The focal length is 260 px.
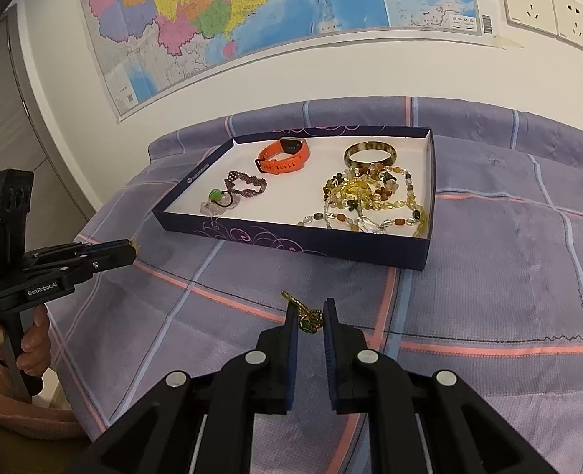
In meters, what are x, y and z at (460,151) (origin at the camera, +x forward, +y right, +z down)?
(0.245, 0.199, -0.105)

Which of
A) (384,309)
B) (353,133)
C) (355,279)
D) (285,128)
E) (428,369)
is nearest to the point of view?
(428,369)

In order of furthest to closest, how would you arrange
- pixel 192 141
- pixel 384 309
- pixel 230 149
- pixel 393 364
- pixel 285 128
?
pixel 192 141, pixel 285 128, pixel 230 149, pixel 384 309, pixel 393 364

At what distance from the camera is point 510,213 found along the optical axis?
0.165 metres

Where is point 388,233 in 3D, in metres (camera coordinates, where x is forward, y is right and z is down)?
(0.194, 0.077, -0.003)

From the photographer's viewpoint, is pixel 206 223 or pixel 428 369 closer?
pixel 428 369

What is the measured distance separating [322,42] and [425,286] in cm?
36.9

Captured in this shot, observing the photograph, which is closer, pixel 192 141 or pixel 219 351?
pixel 219 351

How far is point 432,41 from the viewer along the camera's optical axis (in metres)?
0.237

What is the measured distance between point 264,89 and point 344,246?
36.8 cm

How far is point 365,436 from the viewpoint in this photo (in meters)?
0.099

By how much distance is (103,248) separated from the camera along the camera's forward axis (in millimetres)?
176

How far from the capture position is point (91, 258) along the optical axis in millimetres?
161

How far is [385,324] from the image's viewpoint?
0.144 meters

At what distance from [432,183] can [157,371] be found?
27.5cm

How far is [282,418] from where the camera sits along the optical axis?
4.68 inches

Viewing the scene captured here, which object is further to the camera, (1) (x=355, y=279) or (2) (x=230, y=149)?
(2) (x=230, y=149)

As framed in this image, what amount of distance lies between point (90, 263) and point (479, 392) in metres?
0.281

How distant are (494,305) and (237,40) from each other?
50.8cm

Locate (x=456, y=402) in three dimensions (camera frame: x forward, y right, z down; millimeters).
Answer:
(48, 44, 45)

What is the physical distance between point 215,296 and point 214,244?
6.5 cm

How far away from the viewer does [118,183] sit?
90.7cm

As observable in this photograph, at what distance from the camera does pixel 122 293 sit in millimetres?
238
